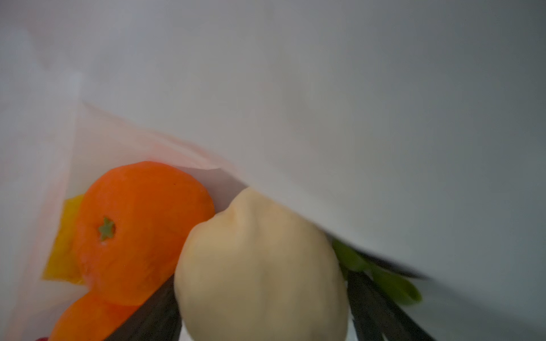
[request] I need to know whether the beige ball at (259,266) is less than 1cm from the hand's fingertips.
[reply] No
